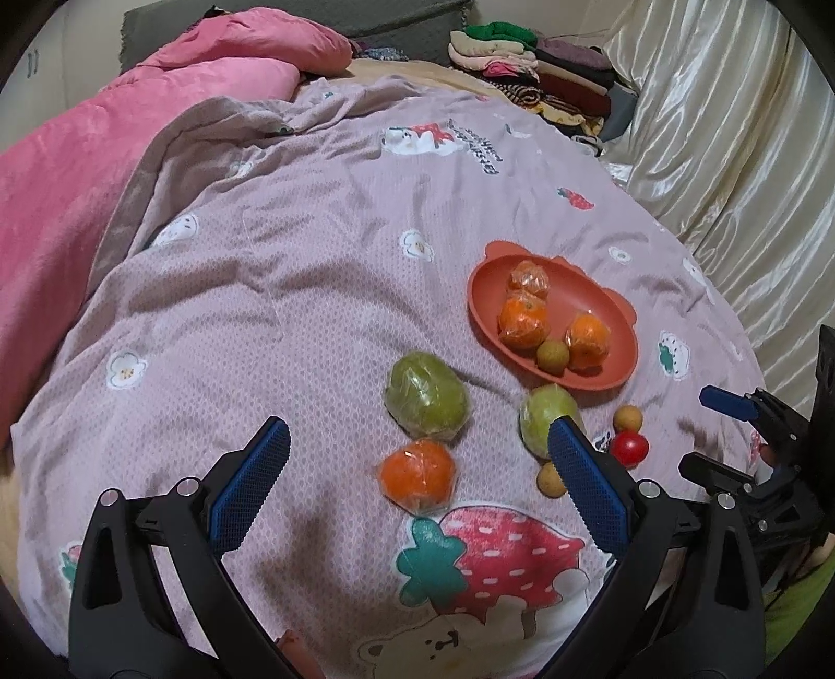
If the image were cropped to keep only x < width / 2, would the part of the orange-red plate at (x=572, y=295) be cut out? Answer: yes
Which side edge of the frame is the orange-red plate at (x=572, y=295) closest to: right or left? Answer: right
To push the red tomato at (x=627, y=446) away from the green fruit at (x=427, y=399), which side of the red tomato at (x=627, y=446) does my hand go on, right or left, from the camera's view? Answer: left
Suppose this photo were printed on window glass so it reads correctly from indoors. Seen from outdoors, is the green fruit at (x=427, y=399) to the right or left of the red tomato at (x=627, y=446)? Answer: right
